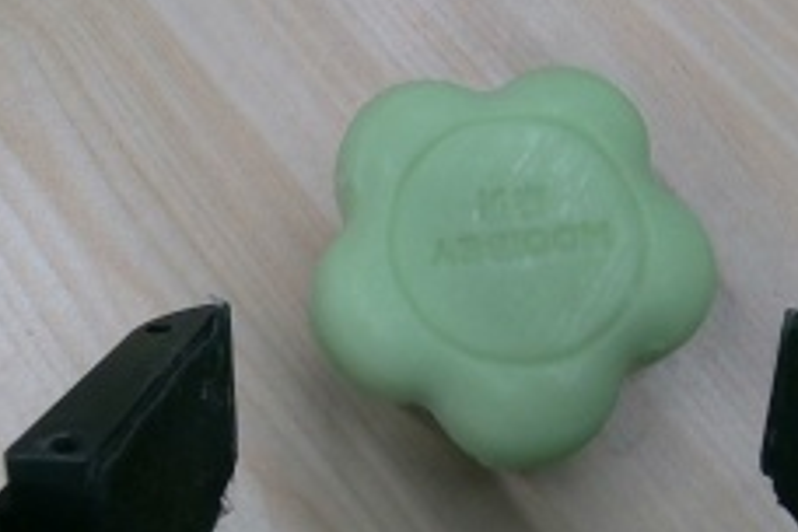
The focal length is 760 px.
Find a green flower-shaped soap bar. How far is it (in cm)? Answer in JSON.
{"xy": [516, 278], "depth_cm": 11.3}
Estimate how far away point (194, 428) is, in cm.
8.3
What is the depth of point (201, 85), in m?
0.154
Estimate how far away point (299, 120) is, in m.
0.154
